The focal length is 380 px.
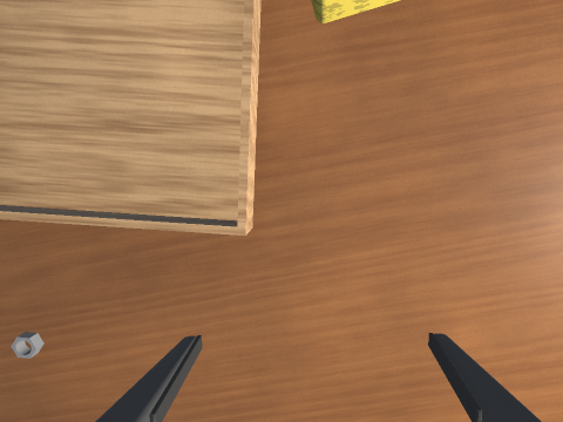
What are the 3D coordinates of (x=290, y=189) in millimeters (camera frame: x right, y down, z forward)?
(4, -9, 156)

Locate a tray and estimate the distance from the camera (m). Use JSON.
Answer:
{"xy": [103, 111], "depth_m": 0.156}

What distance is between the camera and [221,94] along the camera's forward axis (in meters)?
0.150

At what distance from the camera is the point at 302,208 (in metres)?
0.157

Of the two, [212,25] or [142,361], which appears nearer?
[212,25]

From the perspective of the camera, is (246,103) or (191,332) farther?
(191,332)

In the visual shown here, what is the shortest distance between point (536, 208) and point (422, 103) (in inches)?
2.50

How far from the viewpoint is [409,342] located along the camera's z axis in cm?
16.2

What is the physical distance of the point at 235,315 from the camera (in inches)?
6.62

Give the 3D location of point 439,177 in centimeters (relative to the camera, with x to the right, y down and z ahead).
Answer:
(6.4, -1.4, 14.9)

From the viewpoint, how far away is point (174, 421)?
180 mm

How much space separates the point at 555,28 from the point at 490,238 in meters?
0.084

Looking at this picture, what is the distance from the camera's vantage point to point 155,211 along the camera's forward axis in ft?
0.528

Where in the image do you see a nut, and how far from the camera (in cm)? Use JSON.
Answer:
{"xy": [24, 348], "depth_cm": 17.9}

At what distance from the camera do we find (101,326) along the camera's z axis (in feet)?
0.576

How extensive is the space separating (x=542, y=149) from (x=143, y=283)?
0.573 ft

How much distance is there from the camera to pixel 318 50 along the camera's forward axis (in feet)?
0.480

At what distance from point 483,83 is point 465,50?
15 millimetres
